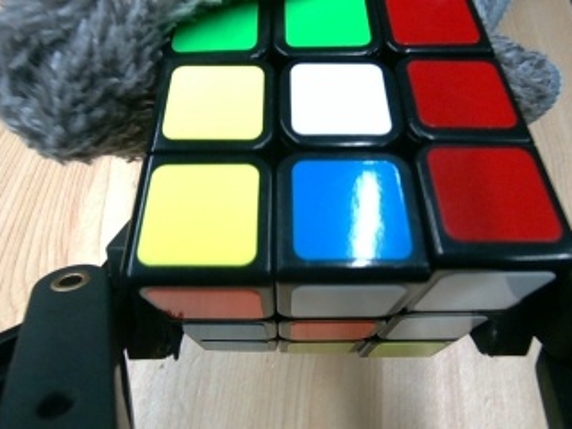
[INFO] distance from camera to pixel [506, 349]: 0.08 meters.
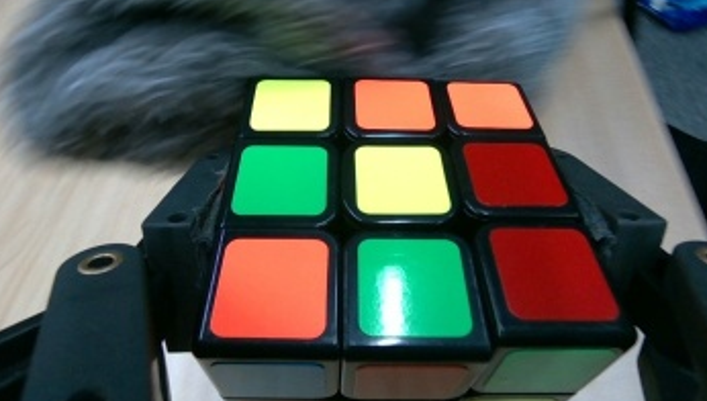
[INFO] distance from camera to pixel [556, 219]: 0.07 meters.
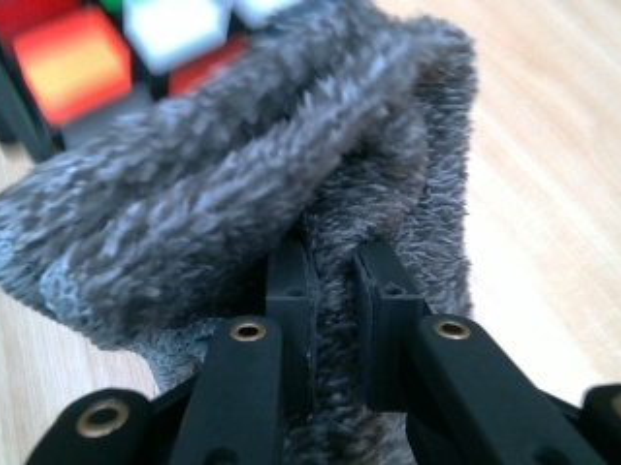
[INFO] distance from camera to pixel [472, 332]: 0.07 meters.
